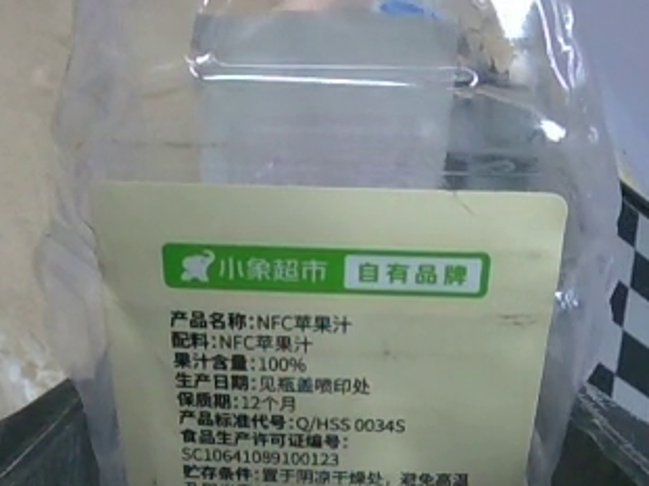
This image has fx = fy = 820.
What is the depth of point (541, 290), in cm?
9.1
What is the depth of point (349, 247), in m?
0.088
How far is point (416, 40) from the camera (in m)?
0.097
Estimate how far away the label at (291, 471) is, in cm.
10.4
